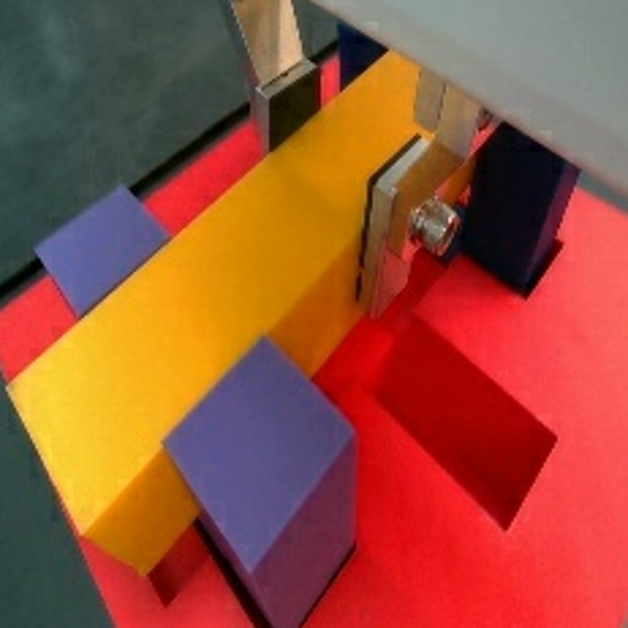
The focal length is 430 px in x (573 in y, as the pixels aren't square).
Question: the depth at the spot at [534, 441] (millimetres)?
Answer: Seen from the camera, the spot at [534, 441] lies at a depth of 153 mm.

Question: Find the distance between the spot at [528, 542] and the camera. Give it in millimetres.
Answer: The spot at [528, 542] appears at a camera distance of 128 mm.

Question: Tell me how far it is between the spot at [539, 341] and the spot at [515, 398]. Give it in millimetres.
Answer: distance from the spot at [539, 341] to the spot at [515, 398] is roughly 23 mm

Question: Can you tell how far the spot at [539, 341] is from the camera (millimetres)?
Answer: In this image, the depth of the spot at [539, 341] is roughly 163 mm.

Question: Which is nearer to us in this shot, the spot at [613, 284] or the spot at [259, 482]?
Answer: Of the spot at [613, 284] and the spot at [259, 482], the camera is closer to the spot at [259, 482].

